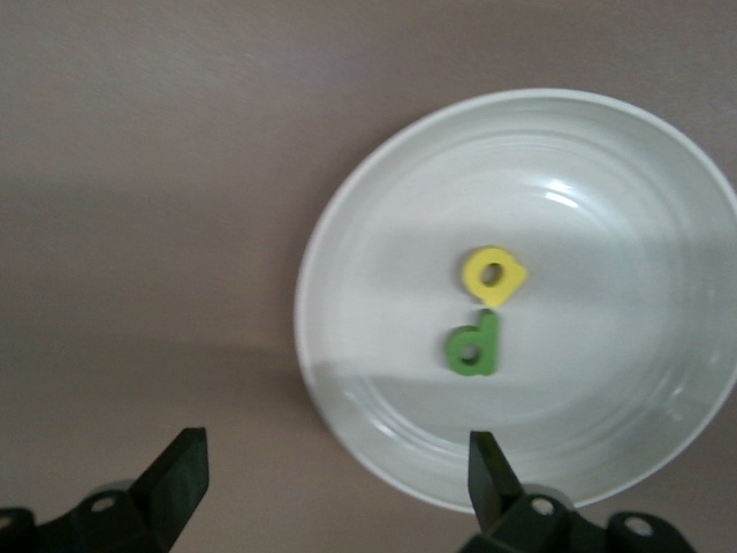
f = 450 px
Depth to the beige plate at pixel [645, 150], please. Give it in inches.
7.1 in

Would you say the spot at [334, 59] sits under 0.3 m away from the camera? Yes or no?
yes

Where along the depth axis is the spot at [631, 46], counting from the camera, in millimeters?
187 mm

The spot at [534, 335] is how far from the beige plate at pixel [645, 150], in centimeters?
9.4 cm

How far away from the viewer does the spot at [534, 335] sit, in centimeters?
21.7 cm

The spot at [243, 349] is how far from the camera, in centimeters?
23.0 cm

